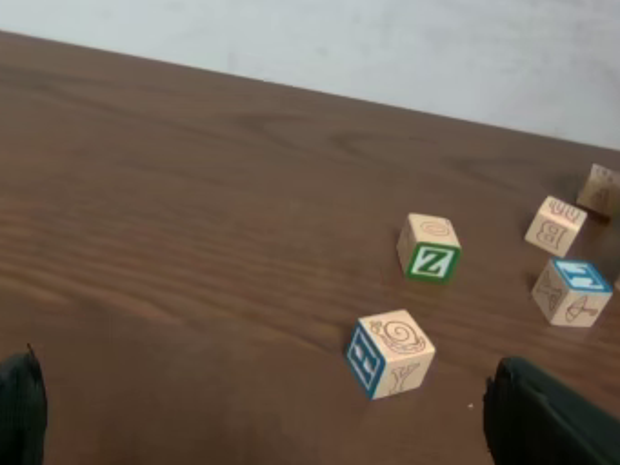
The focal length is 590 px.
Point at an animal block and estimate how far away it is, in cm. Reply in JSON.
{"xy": [604, 187], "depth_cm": 48.6}
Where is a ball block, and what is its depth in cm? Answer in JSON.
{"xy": [557, 224], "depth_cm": 42.3}
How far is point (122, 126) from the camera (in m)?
0.48
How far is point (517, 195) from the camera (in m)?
0.50
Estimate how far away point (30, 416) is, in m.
0.09
